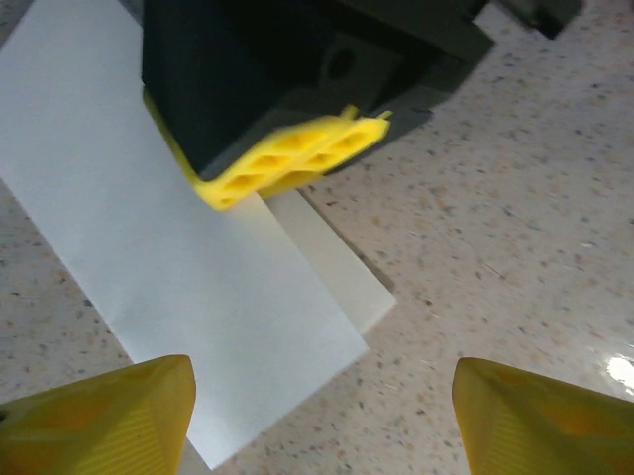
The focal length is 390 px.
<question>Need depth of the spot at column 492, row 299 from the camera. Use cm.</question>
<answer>Estimated at 14.7 cm.</answer>
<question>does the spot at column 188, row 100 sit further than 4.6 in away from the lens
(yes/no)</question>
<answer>No</answer>
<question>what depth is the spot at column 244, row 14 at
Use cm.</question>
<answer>The spot at column 244, row 14 sits about 7.1 cm away.</answer>
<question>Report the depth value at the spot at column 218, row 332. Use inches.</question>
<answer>6.0 in from the camera.</answer>
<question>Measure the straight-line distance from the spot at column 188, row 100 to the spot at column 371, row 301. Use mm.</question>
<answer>Around 100 mm.</answer>
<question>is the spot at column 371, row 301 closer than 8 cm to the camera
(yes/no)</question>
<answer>No</answer>
